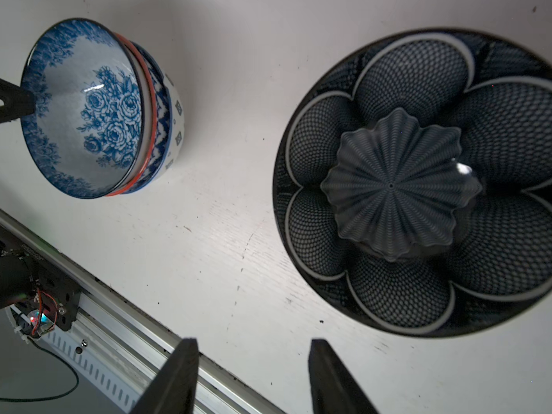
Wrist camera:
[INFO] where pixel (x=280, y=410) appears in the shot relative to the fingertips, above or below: below
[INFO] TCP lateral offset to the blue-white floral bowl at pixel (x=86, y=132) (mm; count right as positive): -142
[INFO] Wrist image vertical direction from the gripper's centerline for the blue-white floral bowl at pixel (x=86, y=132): up
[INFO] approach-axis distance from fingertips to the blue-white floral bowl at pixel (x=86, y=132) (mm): 167
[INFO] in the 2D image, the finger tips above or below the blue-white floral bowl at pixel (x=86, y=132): below
